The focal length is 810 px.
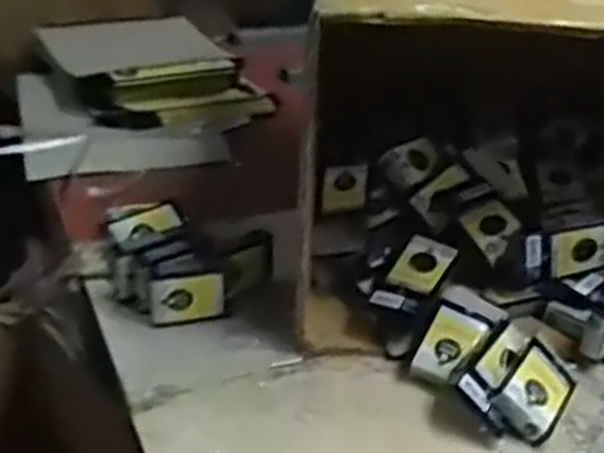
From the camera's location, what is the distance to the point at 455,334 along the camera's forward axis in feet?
2.209

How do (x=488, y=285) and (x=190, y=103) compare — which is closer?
(x=488, y=285)

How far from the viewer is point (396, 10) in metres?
0.566

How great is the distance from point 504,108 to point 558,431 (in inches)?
16.61

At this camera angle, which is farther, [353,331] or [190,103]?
[190,103]

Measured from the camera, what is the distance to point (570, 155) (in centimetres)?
84.2

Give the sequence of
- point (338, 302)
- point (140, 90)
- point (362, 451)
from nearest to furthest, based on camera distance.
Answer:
point (362, 451) < point (338, 302) < point (140, 90)

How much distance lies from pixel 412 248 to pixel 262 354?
166mm

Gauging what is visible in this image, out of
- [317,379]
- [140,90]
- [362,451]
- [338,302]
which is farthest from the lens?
[140,90]

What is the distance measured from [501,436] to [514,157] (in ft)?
1.066

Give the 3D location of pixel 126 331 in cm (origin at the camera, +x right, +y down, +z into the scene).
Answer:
(-15.4, 9.3, 74.1)

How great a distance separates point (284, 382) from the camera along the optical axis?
0.680 metres

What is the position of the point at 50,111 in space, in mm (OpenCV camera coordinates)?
(-335, -155, 1141)

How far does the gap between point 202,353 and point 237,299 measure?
7.1 centimetres

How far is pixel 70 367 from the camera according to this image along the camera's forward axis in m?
0.881

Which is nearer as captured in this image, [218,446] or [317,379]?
[218,446]

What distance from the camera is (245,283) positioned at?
2.500 feet

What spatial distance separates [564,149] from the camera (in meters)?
0.846

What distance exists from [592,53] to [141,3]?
104.0 centimetres

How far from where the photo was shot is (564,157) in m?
0.841

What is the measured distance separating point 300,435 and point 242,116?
58.3 cm

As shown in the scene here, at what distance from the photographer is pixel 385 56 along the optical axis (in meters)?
0.887

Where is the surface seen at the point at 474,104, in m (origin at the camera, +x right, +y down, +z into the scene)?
(0.199, -0.140, 0.920)
